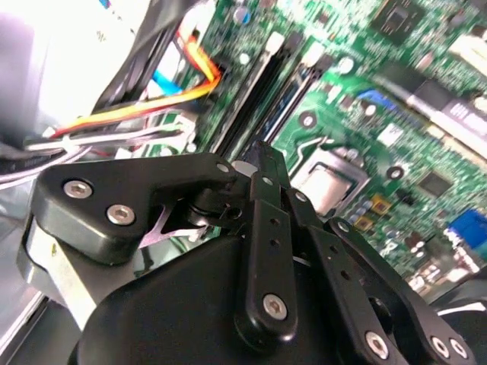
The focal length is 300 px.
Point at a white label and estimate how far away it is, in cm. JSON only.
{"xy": [393, 132], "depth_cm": 19.4}
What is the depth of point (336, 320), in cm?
7.4
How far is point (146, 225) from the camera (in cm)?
7.7
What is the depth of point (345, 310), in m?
0.073
